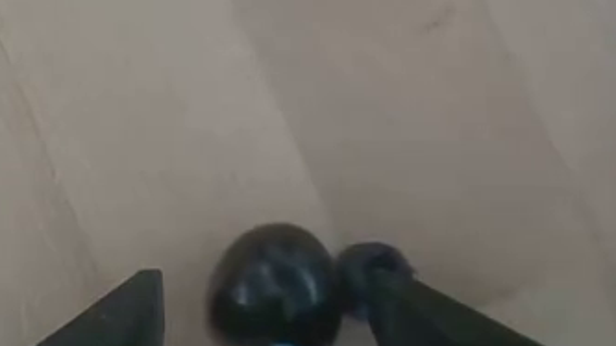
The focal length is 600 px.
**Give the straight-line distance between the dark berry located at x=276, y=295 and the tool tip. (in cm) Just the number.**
0.9

